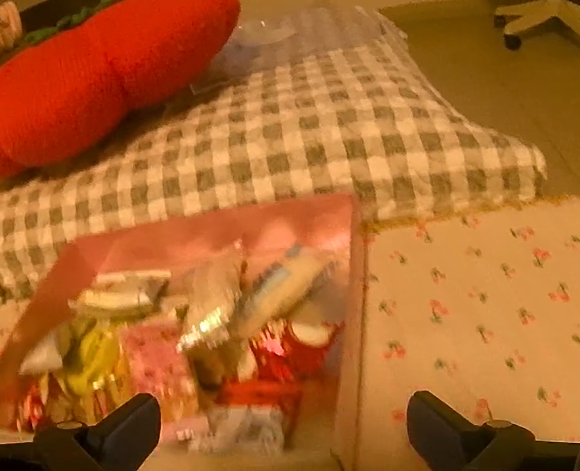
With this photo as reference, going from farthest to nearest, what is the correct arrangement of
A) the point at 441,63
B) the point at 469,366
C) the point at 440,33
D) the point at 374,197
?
the point at 440,33, the point at 441,63, the point at 374,197, the point at 469,366

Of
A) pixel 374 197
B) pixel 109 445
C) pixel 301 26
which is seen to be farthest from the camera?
pixel 301 26

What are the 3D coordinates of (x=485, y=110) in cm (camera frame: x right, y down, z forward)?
(54.7, -36.2, 124.1)

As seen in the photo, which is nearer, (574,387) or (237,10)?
(574,387)

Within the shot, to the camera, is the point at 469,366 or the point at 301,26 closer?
the point at 469,366

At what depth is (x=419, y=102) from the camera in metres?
0.40

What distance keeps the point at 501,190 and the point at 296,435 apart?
0.25m

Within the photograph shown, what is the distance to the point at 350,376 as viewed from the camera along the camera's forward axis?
0.735ft

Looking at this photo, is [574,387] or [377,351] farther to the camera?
[377,351]

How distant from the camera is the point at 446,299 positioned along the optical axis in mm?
295

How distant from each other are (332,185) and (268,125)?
3.21 inches

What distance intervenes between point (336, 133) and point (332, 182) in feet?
0.14

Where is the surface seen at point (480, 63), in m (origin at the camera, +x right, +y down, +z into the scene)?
(0.657, -0.612, 1.502)

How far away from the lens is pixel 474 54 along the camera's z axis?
1.58m

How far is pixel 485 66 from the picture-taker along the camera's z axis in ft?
4.83

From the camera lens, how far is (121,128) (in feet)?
1.62

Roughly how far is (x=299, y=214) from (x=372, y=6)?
6.583ft

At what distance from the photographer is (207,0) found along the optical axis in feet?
1.46

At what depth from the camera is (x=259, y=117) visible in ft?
1.37

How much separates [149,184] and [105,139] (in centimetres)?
12.6

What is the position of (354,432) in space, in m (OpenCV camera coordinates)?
(0.033, 0.098, 0.223)

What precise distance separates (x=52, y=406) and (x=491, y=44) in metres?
1.85

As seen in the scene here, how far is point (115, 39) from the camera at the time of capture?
0.40 m
